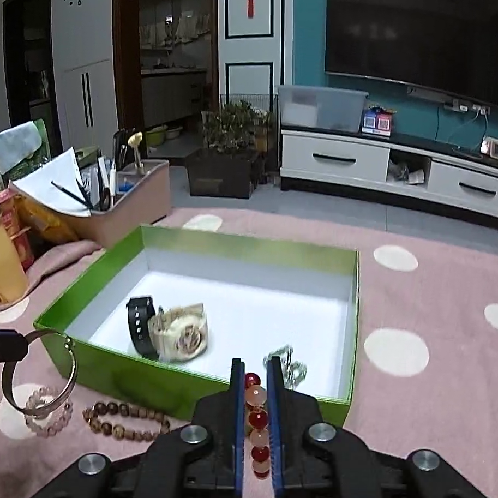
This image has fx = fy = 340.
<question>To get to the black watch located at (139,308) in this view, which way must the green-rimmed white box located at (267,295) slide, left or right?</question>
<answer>Left.</answer>
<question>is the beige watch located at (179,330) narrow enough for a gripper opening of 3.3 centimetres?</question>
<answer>No.</answer>
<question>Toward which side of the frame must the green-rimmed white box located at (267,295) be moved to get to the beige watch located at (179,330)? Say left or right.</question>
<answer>Left.</answer>
